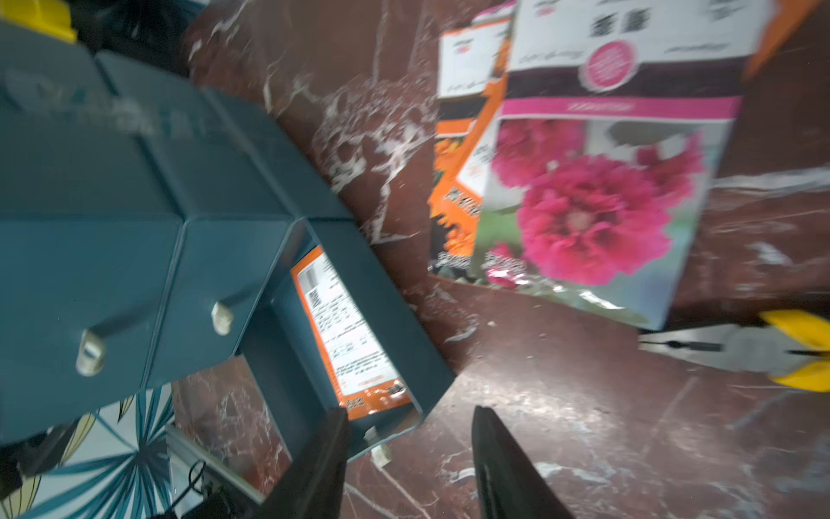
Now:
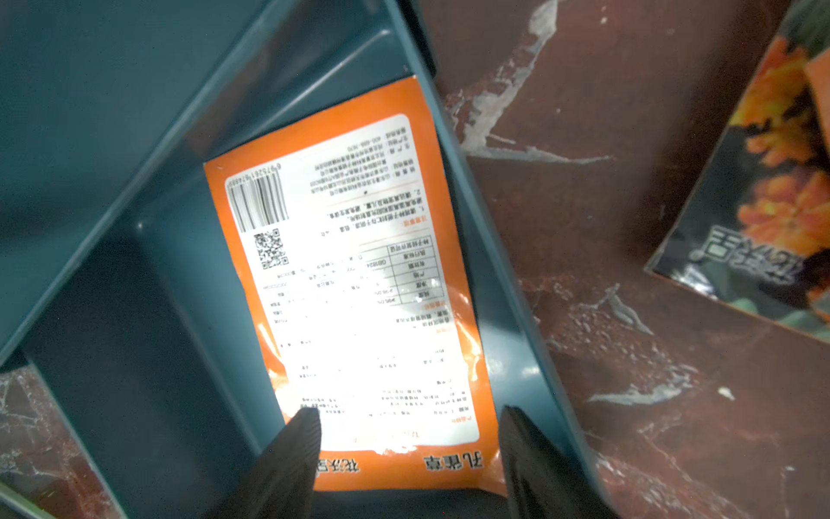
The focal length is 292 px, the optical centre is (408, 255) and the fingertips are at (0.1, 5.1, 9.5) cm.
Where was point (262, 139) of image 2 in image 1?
[306, 256]
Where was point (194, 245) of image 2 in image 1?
[289, 307]
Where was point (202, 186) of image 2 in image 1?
[290, 279]
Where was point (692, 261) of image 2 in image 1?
[438, 268]
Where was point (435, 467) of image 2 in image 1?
[389, 395]
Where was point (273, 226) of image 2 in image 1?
[314, 289]
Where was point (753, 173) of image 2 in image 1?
[444, 231]
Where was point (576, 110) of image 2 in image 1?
[403, 218]
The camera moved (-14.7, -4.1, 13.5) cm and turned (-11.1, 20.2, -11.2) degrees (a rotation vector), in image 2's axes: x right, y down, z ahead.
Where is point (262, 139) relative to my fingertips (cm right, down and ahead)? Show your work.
In image 1: (306, 256)
Lens distortion: small
With the camera's turn undone = (306, 256) rotated by (11.1, -20.2, 11.2) degrees = (171, 155)
Shift in x = 171 - 262 = -91 px
Pixels from centre = 171 - 408 = -237 px
Depth = (focal length × move right - pixels from centre × move ahead) / shift = (292 × (-14.7) - (-237) × 13.5) / (-91) = (-4292.4 - (-3199.5)) / (-91) = -1092.9 / (-91) = 12.0 cm
Right of the camera ≈ -6.0 cm
Down from the camera ≈ -4.5 cm
Offset = (right, down, depth) - fingertips = (-6.0, -4.5, 12.0) - (0.1, 5.1, 9.5) = (-6.1, -9.6, 2.5) cm
Between the fingers? no
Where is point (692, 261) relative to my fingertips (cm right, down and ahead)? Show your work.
In image 1: (438, 268)
Lens distortion: small
With the camera's turn undone = (438, 268) rotated by (11.1, -20.2, 11.2) degrees = (336, 206)
Shift in x = 336 - 692 = -356 px
Pixels from centre = 336 - 408 = -72 px
Depth = (focal length × move right - pixels from centre × move ahead) / shift = (292 × (-14.7) - (-72) × 13.5) / (-356) = (-4292.4 - (-972)) / (-356) = -3320.4 / (-356) = 9.3 cm
Right of the camera = (x - centre x) × depth / focal length = (692 - 408) × 9.3 / 292 = 9.0 cm
Down from the camera = (y - centre y) × depth / focal length = (261 - 255) × 9.3 / 292 = 0.2 cm
Offset = (right, down, depth) - fingertips = (9.0, 0.2, 9.3) - (0.1, 5.1, 9.5) = (8.9, -4.9, -0.2) cm
Between the fingers? no
